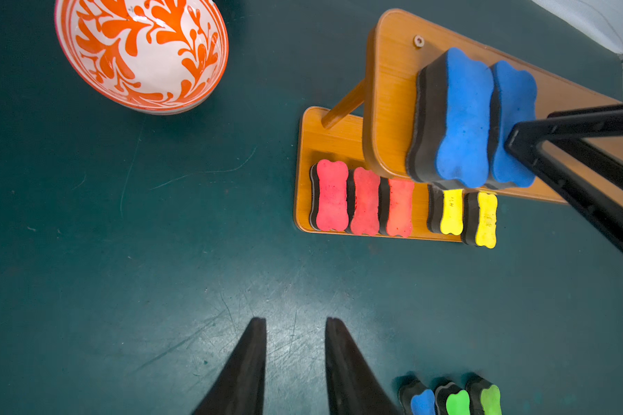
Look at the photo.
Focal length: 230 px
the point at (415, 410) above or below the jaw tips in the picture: Below.
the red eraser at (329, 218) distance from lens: 9.6 inches.
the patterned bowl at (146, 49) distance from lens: 8.3 inches.
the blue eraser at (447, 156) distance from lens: 4.7 inches.
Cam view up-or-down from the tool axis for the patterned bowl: Up.
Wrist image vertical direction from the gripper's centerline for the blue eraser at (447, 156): Up.
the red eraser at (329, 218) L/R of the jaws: Right.
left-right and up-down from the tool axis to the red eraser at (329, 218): Right by 1.3 inches, down by 1.5 inches.
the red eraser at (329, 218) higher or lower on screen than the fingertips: Higher.
